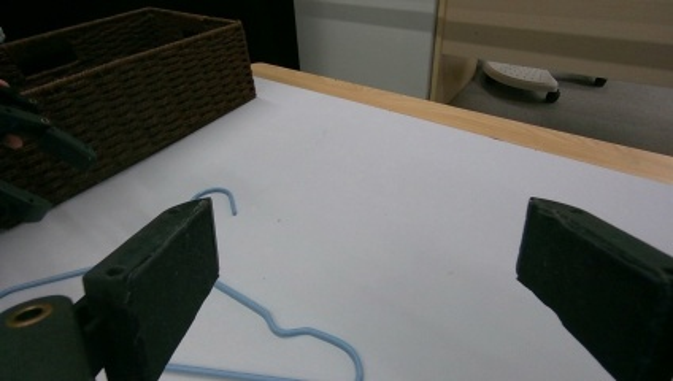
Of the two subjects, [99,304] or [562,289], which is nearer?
[99,304]

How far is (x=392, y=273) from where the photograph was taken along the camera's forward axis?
0.290 m

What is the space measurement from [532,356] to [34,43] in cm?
75.3

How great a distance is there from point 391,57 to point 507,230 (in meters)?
1.377

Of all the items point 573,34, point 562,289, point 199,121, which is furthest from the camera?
point 573,34

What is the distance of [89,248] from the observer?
340 millimetres

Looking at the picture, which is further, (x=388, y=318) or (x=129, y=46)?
(x=129, y=46)

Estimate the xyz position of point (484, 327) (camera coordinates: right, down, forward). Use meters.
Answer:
(0.107, 0.099, 0.248)

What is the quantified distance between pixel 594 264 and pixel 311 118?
18.25 inches

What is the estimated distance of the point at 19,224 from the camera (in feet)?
1.227

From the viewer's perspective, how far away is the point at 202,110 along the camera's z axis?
1.645 feet

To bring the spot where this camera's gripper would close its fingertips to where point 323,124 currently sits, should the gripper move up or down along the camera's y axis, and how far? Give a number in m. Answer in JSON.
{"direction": "up", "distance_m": 0.100}

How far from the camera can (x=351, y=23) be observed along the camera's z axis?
1.552 metres

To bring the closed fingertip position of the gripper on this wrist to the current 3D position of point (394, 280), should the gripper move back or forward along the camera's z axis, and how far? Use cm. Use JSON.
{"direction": "forward", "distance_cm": 17.3}

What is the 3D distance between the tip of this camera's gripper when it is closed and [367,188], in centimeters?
26.7

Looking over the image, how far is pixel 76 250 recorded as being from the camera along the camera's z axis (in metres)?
0.339

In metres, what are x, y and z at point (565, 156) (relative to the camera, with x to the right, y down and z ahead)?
(0.277, -0.041, 0.412)

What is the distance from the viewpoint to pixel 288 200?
373 mm

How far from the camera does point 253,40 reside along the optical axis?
4.694 feet

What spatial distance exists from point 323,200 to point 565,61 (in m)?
1.241

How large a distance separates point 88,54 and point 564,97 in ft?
6.149

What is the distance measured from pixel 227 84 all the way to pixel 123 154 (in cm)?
18.0

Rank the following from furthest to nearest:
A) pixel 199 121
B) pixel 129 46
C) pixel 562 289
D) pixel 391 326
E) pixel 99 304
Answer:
pixel 129 46
pixel 199 121
pixel 391 326
pixel 562 289
pixel 99 304

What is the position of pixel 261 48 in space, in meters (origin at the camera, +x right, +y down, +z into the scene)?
(-0.319, -0.605, 1.469)

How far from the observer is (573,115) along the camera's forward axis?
152.4 cm

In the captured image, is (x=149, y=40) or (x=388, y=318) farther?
(x=149, y=40)

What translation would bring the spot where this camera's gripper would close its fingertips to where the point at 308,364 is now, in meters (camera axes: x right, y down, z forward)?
(-0.028, 0.114, 0.126)
